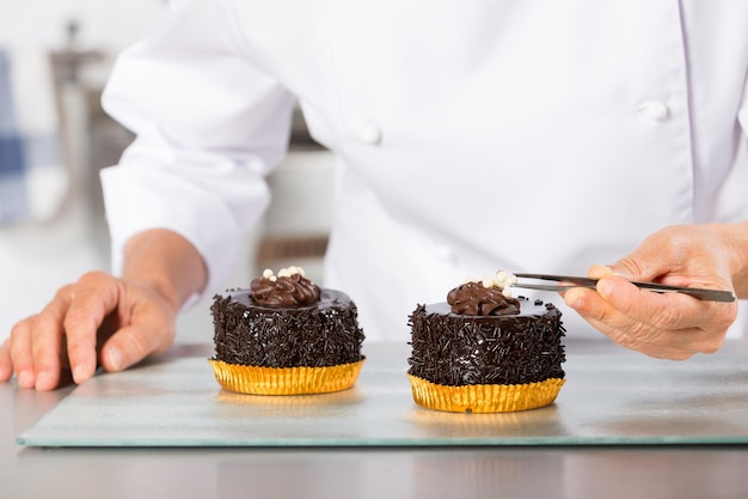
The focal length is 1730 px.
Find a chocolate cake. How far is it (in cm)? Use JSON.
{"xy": [485, 350], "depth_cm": 91.5}
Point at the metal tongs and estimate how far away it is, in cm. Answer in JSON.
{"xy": [643, 285], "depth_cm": 88.4}
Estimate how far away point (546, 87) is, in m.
1.075
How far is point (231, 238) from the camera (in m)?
1.255
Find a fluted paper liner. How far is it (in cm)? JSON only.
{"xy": [284, 378], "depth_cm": 96.2}
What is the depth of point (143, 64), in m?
1.276
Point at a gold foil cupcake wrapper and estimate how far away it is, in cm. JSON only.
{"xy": [484, 396], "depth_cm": 90.6}
